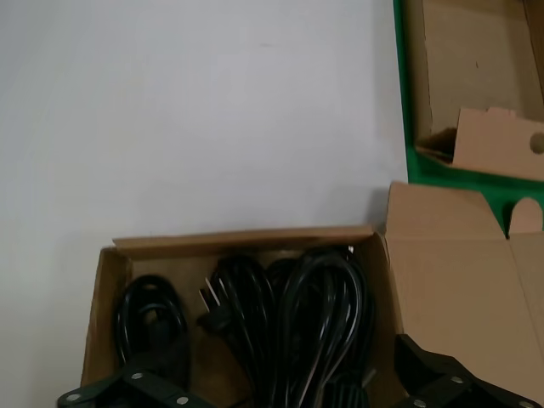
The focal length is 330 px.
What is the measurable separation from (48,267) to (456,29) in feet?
1.57

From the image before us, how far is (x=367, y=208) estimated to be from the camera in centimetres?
29.9

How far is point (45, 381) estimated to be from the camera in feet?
0.72

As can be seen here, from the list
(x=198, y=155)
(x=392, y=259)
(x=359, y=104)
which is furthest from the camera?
(x=359, y=104)

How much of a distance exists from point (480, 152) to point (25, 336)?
0.38 metres

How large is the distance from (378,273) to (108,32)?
1.000 feet

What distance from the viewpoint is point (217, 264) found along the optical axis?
255 mm

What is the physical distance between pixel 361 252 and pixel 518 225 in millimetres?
190

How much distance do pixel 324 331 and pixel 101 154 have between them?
215 millimetres

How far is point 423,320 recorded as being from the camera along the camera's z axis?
25.2 centimetres

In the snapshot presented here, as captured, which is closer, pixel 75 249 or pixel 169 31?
pixel 75 249

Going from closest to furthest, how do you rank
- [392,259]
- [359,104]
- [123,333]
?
[123,333]
[392,259]
[359,104]

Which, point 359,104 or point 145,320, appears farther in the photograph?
point 359,104

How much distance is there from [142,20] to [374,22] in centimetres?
23.9

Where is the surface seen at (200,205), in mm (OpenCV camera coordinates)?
(-60, -1, 270)

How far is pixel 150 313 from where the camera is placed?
22.5 cm

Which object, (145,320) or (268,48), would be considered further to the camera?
(268,48)

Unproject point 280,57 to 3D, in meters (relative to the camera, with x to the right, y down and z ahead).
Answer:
(0.007, -0.144, 0.321)

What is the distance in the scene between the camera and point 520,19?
412 mm

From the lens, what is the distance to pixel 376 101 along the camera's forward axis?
0.33 m

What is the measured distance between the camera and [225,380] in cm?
24.1

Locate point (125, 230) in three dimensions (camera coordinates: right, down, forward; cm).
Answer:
(-11.4, 1.9, 25.4)

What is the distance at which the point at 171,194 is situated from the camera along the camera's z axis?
0.27 meters
